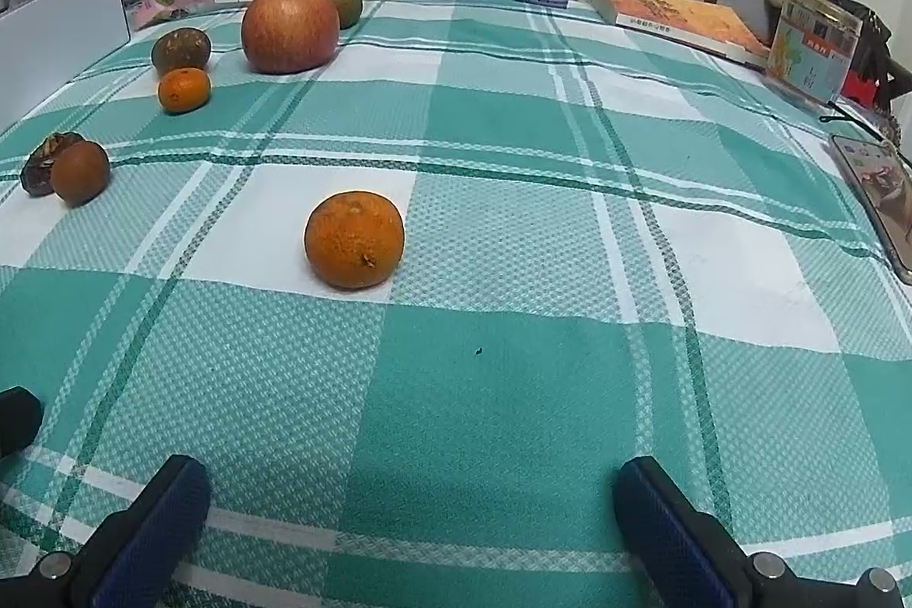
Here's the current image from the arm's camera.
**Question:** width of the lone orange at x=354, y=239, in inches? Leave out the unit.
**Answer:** 1.2

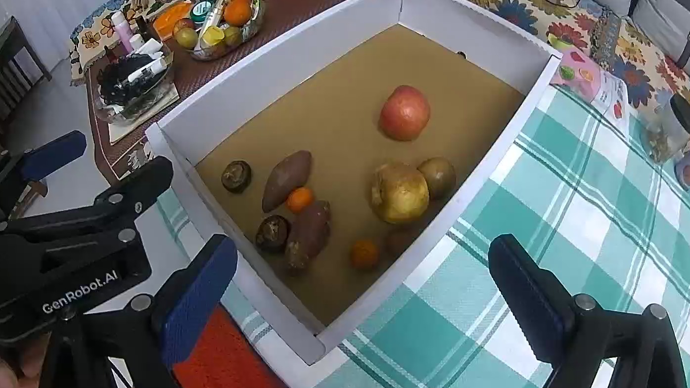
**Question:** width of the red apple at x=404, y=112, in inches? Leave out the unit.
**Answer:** 2.3

